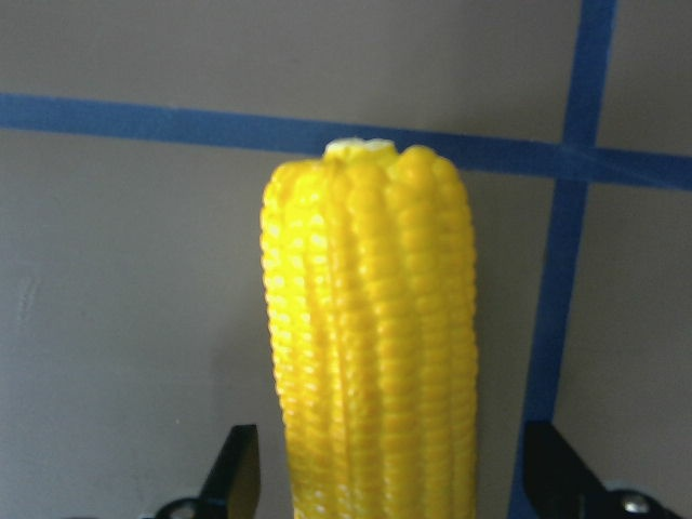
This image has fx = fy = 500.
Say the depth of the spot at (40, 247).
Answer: 14.8 cm
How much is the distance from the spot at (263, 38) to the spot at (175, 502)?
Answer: 14.4 cm
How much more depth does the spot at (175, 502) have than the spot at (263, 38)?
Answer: 2.3 cm
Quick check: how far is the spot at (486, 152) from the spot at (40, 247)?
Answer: 13.3 cm
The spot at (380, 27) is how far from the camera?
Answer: 13.7 cm
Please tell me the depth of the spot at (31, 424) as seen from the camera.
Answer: 15.7 cm
